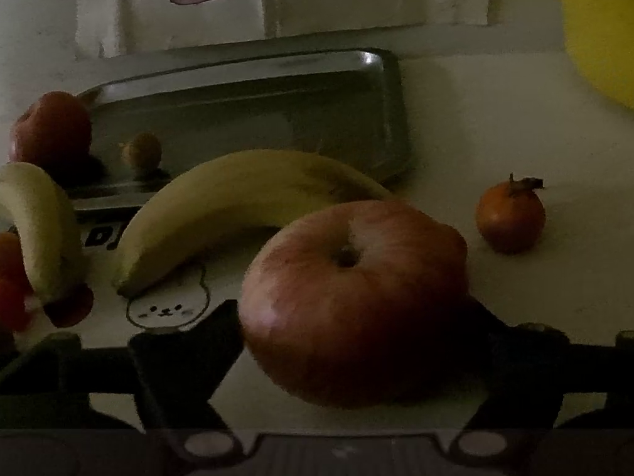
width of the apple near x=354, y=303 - 0.060 m
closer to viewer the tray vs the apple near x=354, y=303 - the apple
